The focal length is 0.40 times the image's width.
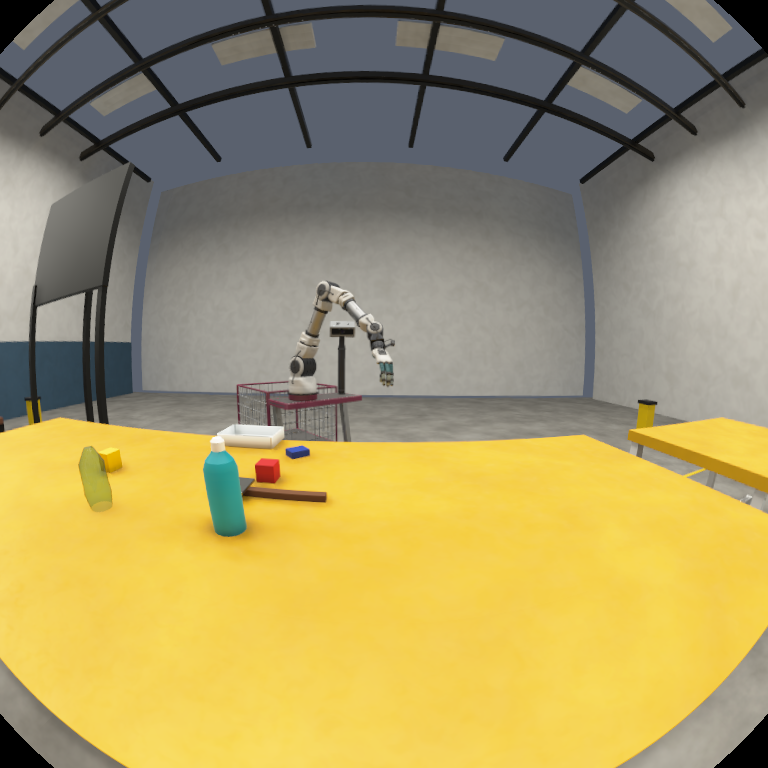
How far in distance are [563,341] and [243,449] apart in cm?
984.0

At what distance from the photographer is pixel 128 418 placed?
13.820 ft

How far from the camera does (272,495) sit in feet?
2.056

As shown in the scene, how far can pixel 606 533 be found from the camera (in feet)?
1.419

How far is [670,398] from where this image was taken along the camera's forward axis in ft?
15.693

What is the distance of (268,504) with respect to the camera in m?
0.601

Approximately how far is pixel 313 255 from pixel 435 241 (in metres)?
3.505

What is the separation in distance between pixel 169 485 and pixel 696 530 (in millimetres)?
1227

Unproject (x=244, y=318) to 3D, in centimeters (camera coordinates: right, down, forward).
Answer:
(-402.4, -188.9, 804.0)

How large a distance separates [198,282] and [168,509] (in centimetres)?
965.8

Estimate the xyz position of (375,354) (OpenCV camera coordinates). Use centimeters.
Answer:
(-3.5, -12.2, 125.5)

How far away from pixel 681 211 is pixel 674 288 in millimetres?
1857

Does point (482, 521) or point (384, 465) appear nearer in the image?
point (482, 521)

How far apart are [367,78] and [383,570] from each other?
6.699m

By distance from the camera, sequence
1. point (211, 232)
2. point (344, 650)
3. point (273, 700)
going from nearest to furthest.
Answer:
point (273, 700), point (344, 650), point (211, 232)

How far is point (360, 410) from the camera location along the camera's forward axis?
19.804ft

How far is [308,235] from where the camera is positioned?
7.882m

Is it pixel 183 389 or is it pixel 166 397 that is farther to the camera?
pixel 183 389

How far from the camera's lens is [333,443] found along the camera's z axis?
109.5cm

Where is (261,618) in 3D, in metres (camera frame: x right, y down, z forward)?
(-0.155, 0.296, 0.284)

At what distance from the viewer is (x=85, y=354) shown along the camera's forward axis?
1.802 metres

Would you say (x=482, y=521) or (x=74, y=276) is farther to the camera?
(x=74, y=276)

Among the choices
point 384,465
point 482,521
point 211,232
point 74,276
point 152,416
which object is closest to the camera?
point 482,521
